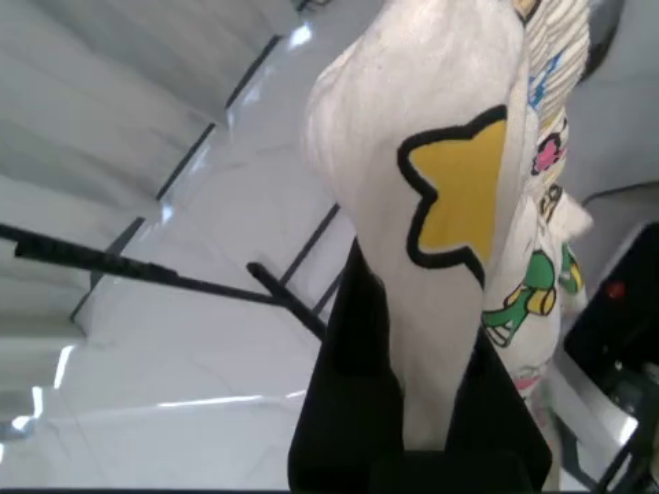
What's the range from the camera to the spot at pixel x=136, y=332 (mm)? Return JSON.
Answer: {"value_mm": 1532}
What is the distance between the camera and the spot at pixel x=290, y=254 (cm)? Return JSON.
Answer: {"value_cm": 132.6}
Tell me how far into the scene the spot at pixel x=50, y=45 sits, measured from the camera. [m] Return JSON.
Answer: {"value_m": 1.136}
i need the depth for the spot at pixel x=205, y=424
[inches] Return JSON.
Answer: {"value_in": 52.1}
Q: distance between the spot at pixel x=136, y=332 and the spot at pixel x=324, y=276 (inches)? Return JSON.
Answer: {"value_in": 28.6}
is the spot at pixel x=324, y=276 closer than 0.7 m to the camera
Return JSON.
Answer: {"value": false}
